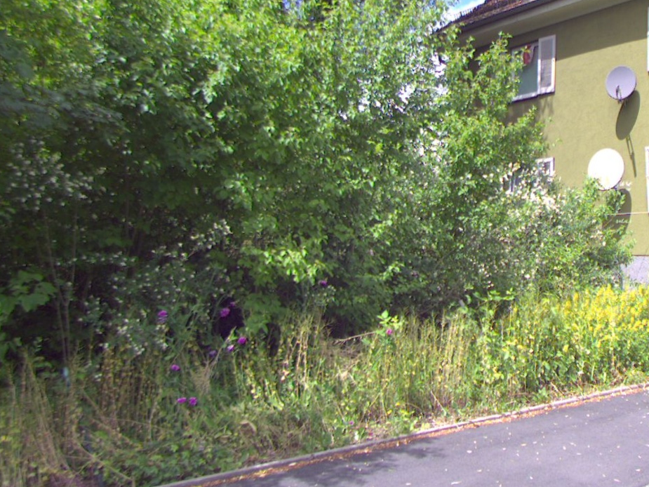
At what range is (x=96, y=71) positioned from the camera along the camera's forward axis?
5844mm

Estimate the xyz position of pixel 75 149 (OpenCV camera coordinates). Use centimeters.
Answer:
(-191, -70, 576)

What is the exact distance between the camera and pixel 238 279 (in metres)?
6.71

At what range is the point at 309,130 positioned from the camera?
6252 mm

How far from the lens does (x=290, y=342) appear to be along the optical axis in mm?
5700

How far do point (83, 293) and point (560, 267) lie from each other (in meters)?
6.72

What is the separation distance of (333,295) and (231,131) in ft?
5.49

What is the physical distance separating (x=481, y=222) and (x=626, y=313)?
6.83 ft

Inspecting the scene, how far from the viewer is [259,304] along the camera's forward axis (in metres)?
5.96

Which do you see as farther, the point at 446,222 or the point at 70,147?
the point at 446,222

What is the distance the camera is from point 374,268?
283 inches

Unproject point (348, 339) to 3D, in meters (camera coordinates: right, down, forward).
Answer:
(0.25, 0.91, 6.92)

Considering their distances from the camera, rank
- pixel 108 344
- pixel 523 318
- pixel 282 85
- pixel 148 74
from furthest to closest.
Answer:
pixel 523 318 → pixel 282 85 → pixel 148 74 → pixel 108 344

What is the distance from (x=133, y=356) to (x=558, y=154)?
40.2 feet

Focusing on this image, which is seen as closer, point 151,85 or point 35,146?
point 151,85

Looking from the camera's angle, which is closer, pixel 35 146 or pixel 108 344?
pixel 108 344

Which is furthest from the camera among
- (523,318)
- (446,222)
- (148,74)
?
(446,222)

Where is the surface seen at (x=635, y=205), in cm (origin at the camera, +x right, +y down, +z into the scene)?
(634, -75, 1356)

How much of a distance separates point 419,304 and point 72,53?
4043 mm

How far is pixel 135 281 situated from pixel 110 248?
1.19 metres

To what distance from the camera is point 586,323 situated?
23.9 feet

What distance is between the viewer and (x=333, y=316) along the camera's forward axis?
23.4 ft

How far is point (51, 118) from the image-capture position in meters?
4.92
